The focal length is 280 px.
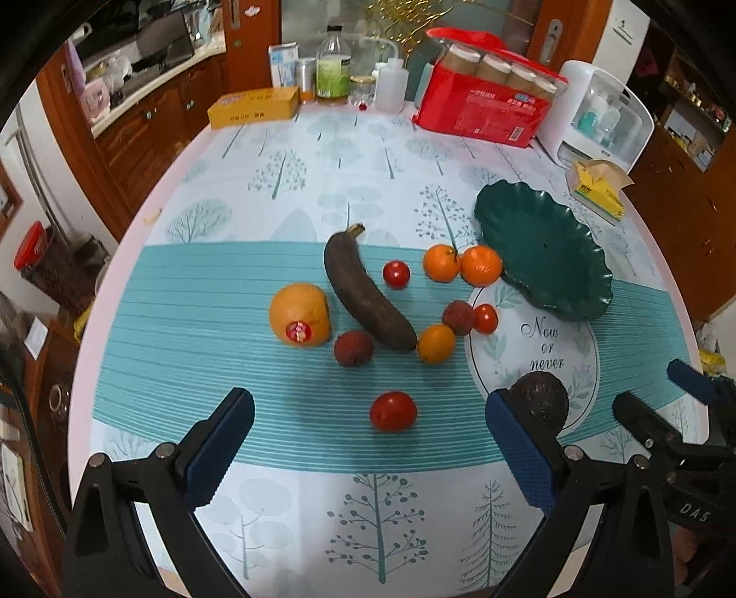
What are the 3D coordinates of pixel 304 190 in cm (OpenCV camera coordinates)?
(-8.3, -16.2, 34.7)

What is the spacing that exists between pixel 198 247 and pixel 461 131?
0.518 m

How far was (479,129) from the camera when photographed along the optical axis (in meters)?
0.458

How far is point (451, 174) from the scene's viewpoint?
1.311ft

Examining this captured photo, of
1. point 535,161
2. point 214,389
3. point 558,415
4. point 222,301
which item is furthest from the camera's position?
point 535,161

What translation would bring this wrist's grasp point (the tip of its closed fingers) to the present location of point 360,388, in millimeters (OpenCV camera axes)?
(-4, 31, 106)

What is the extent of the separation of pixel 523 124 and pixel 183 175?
2.186ft

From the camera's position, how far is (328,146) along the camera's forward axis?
1.336 feet

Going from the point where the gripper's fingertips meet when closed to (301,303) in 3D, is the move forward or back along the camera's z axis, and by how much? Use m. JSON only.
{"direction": "forward", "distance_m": 0.086}

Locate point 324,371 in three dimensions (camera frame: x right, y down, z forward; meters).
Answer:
(-0.037, 0.052, 0.241)

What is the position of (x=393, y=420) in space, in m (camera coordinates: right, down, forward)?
(0.021, 0.082, 0.203)

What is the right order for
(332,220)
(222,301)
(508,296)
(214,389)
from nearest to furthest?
(214,389)
(222,301)
(508,296)
(332,220)

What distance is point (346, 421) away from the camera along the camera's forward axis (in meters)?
0.222

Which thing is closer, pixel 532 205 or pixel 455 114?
pixel 532 205

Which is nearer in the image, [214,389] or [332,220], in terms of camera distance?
[214,389]

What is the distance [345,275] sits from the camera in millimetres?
251

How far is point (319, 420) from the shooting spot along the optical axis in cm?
22.1

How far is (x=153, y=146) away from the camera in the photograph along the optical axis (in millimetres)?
971

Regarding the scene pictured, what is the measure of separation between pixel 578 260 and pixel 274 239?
42.3 cm

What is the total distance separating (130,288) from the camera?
25.8 centimetres

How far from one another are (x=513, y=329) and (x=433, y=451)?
15.7 centimetres

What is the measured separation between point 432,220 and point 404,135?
0.239 metres

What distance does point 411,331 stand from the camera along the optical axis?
0.794ft

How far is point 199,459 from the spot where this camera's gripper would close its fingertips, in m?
0.082

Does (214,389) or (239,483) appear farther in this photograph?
(214,389)

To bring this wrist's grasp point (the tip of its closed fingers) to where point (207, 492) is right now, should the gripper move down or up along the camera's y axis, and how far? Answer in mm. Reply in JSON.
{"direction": "down", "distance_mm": 23}

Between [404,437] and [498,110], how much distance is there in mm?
579
